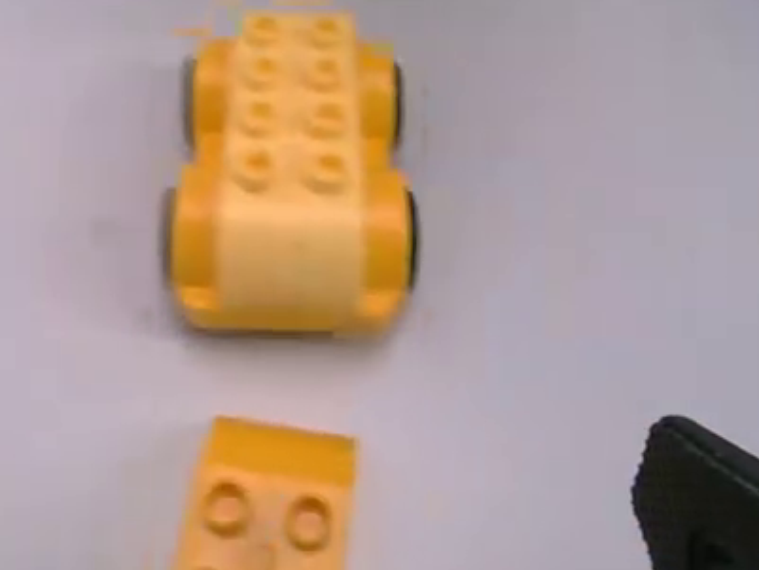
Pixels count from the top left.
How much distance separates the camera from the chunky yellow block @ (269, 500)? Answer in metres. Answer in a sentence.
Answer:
Measured from the camera, the chunky yellow block @ (269, 500) is 0.138 m away.
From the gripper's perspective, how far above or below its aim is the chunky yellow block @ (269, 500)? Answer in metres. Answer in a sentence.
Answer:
To bring the jaws onto the chunky yellow block @ (269, 500) vertically in the wrist view, the gripper should travel 0.040 m down.
